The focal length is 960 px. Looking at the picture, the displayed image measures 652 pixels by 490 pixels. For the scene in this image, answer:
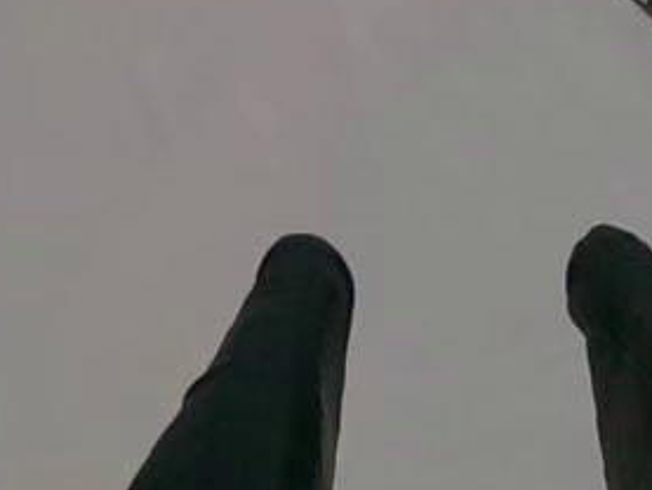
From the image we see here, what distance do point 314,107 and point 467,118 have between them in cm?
10.3

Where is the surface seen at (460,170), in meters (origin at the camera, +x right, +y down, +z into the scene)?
(0.083, -0.047, 0.598)

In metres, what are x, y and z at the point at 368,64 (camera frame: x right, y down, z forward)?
(0.030, -0.128, 0.675)

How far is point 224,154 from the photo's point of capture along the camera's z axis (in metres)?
0.619

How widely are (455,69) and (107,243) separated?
0.869 feet

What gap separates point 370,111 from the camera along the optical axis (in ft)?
2.093

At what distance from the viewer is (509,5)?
28.05 inches

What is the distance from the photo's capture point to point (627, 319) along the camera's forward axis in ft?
0.294

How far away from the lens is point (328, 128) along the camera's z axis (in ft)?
2.070

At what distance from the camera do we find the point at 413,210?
1.897 ft

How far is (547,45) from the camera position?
67.6 centimetres

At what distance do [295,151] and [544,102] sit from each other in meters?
0.171

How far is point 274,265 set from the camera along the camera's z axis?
10.6 centimetres

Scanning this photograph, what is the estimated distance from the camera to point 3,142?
63.8cm

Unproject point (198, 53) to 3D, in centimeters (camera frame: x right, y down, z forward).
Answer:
(-9.2, -13.9, 69.4)
